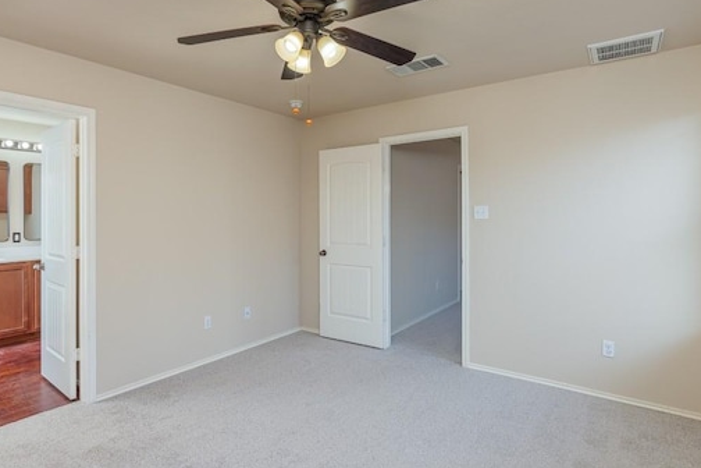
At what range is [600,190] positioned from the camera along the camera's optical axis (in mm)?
3254

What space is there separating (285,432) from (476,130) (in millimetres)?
2804

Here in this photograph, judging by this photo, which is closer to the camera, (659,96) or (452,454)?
(452,454)

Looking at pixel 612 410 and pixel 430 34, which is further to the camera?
pixel 612 410

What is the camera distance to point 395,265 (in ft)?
16.2

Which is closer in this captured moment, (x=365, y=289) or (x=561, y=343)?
(x=561, y=343)

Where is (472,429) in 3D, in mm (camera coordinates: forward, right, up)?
(2771, 747, -1206)

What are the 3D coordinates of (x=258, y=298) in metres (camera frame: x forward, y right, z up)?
(4.40, -0.96, -0.66)

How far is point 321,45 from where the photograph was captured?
195cm

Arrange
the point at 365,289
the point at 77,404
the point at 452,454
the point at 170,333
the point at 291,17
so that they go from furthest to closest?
the point at 365,289 > the point at 170,333 > the point at 77,404 > the point at 452,454 > the point at 291,17

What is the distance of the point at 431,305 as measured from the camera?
5803 millimetres

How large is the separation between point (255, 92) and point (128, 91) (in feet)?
3.44

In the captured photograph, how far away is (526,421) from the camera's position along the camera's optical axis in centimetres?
290

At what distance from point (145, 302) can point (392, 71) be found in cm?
266

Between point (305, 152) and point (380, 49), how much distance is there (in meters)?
2.92

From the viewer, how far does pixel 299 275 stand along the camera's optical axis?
4953mm

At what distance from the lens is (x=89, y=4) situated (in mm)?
2113

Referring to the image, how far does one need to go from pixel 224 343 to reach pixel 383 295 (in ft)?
5.26

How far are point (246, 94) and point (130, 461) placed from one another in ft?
9.54

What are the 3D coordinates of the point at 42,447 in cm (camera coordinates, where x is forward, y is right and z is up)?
(244, -179, -123)

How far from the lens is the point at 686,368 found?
3.04m

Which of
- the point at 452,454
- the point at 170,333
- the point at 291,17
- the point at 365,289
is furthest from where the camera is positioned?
the point at 365,289

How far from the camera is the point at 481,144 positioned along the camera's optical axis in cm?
373
